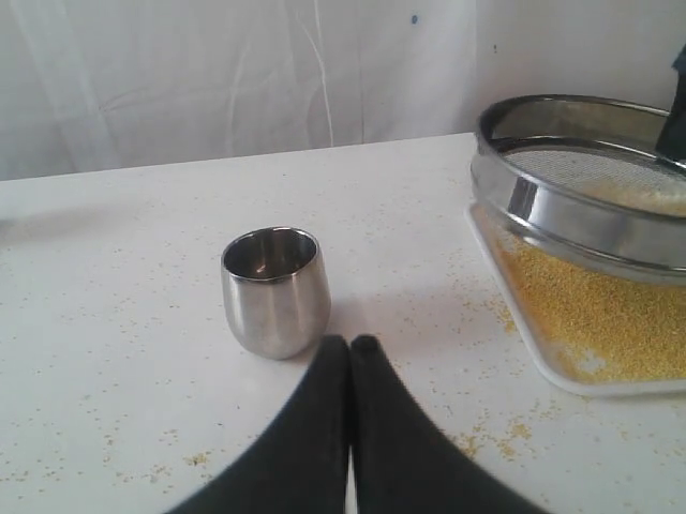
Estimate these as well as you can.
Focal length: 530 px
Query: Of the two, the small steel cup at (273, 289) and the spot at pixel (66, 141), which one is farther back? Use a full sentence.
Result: Of the small steel cup at (273, 289) and the spot at pixel (66, 141), the more remote from the camera is the spot at pixel (66, 141).
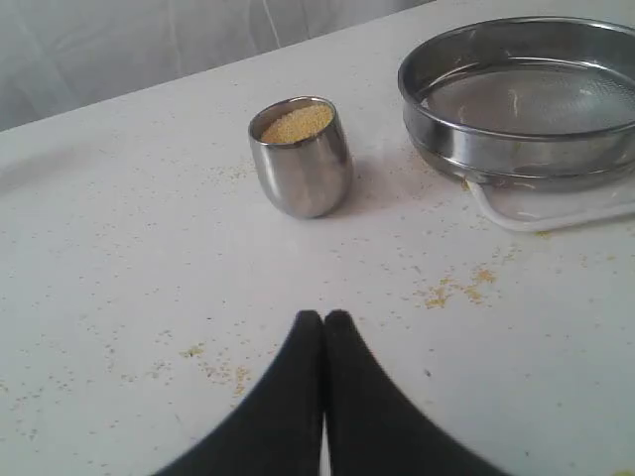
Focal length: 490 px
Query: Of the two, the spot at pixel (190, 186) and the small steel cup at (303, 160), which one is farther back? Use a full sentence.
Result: Of the spot at pixel (190, 186) and the small steel cup at (303, 160), the more remote from the camera is the spot at pixel (190, 186).
